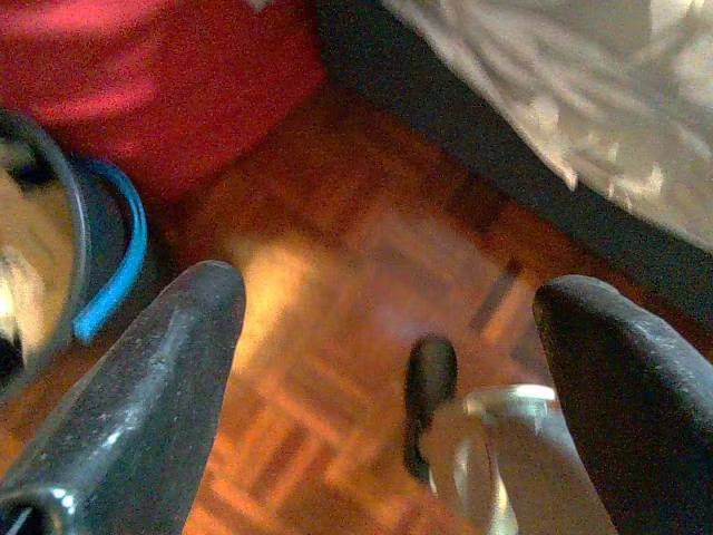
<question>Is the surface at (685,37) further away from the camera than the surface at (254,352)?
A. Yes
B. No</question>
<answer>B</answer>
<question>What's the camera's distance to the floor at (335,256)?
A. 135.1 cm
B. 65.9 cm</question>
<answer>B</answer>
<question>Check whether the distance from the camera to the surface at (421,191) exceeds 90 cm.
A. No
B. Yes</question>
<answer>A</answer>
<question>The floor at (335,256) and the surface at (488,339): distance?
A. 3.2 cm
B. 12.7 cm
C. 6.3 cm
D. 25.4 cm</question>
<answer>D</answer>
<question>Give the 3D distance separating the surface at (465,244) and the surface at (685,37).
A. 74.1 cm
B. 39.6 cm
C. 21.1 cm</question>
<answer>B</answer>
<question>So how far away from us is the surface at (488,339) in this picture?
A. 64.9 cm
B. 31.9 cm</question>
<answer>A</answer>
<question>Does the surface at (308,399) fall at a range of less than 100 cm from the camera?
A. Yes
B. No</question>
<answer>A</answer>
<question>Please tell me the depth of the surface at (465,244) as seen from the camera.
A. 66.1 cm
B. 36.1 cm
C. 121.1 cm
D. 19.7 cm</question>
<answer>A</answer>
